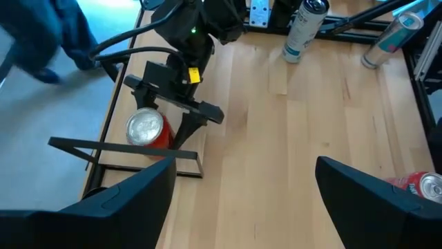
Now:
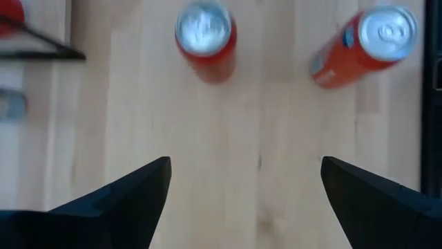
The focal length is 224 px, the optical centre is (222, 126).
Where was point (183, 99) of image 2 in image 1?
[278, 216]
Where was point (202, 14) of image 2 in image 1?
hidden
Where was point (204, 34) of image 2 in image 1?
hidden
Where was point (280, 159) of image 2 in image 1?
out of view
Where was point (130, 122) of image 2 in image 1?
[236, 234]
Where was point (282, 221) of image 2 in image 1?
out of view
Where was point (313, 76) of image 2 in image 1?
hidden
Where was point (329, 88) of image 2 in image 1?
hidden
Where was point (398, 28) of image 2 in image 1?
out of view
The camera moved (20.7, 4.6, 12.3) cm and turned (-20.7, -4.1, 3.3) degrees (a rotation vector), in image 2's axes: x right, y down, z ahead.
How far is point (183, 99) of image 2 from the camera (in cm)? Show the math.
Match in image 1: (278, 216)
Lens distortion: small
Without the rotation = (278, 216) rotated by (20.7, 4.1, -3.3) degrees = (293, 128)
Shift in x = 293 - 183 = 110 px
Pixels from centre = 293 - 222 = 71 px
Depth = (focal length * move right - pixels from centre * move ahead) / shift = (224 * 20.7 - 71 * 12.3) / 110 = (4636.8 - 873.3) / 110 = 3763.5 / 110 = 34.2 cm
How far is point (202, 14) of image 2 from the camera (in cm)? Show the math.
Match in image 1: hidden, so can't triangulate
Depth ≈ 21.0 cm
